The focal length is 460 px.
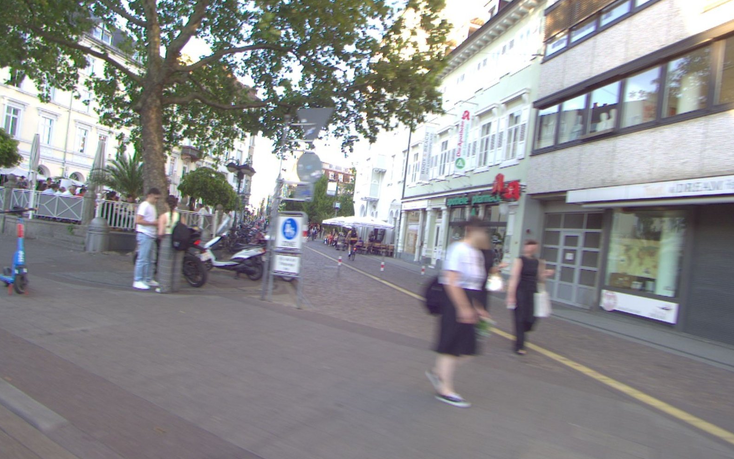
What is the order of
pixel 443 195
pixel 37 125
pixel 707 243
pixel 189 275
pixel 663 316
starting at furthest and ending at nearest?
pixel 37 125 > pixel 443 195 > pixel 663 316 > pixel 707 243 > pixel 189 275

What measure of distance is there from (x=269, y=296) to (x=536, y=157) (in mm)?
11692

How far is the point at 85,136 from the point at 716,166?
158 feet

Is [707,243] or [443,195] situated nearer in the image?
[707,243]

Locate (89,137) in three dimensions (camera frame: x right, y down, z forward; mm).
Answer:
(-26384, -8429, 43410)

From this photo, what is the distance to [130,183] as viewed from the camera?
2198cm

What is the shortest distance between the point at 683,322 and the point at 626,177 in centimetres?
387

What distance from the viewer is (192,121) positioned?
1884cm

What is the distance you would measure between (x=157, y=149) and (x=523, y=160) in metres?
13.3

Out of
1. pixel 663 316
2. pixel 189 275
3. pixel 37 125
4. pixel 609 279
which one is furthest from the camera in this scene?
pixel 37 125

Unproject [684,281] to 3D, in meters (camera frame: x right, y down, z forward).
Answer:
(7.67, 1.22, 11.22)

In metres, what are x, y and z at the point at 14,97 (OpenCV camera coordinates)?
(-28.08, -10.13, 36.34)

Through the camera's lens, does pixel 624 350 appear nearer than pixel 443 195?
Yes

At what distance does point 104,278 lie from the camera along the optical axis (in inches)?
343

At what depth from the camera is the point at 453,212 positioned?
2500cm

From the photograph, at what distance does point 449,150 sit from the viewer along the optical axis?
25.5 meters

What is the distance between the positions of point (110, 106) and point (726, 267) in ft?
65.5

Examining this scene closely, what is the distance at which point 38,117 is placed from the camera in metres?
38.4

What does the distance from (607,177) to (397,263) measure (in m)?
15.6

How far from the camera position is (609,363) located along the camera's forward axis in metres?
6.83

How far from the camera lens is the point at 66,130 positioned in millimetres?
41069

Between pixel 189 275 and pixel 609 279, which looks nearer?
pixel 189 275

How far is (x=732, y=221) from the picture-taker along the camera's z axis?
1034 cm
